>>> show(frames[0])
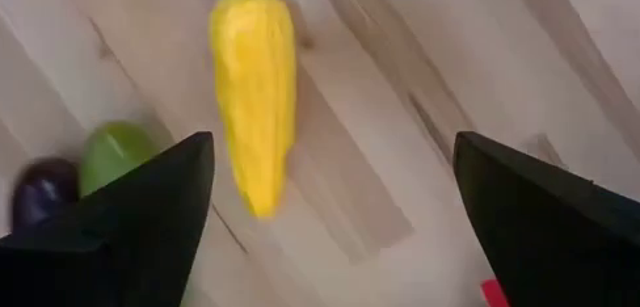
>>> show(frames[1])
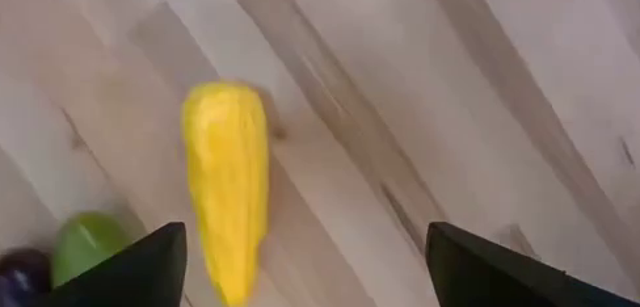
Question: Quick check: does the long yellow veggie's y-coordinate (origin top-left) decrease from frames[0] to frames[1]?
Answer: No

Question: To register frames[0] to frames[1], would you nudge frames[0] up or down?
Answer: Down

